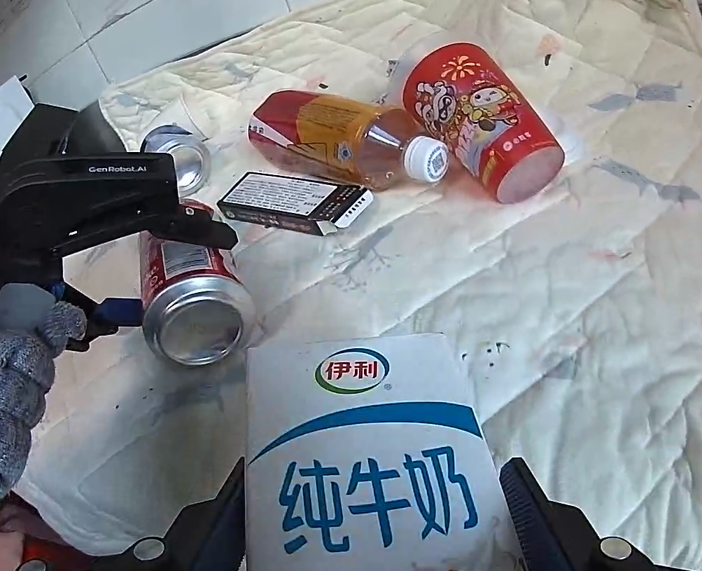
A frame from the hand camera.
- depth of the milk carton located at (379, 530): 8.1 cm.
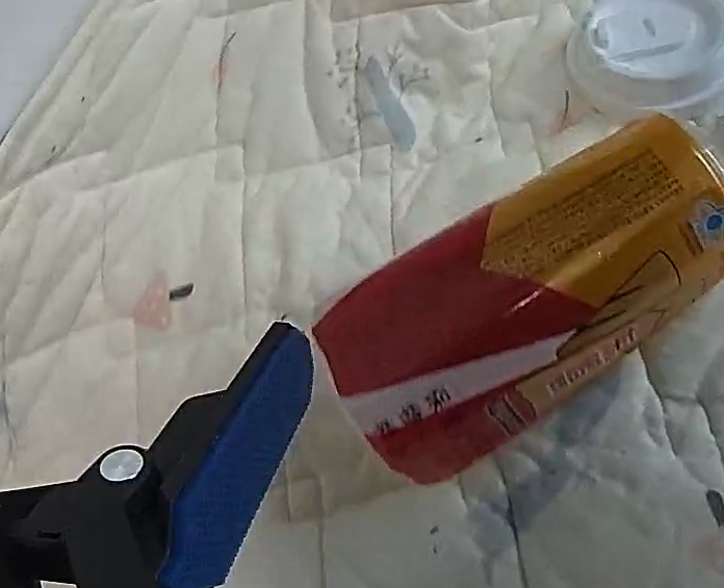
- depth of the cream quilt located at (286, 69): 30.0 cm.
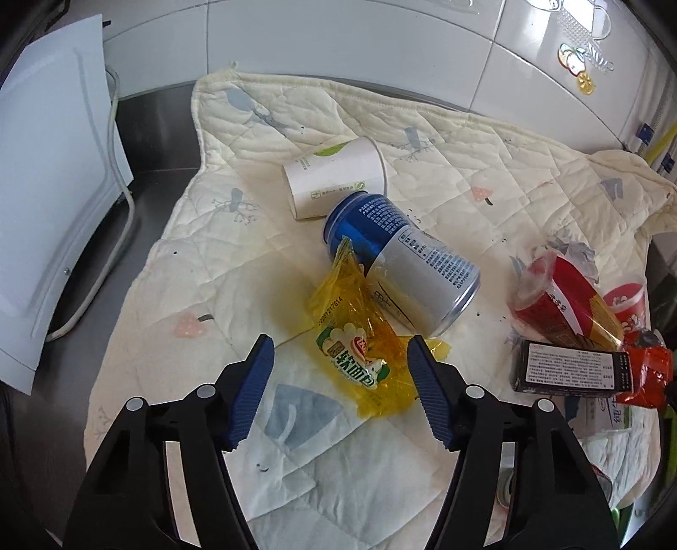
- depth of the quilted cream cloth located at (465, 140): 25.2 cm.
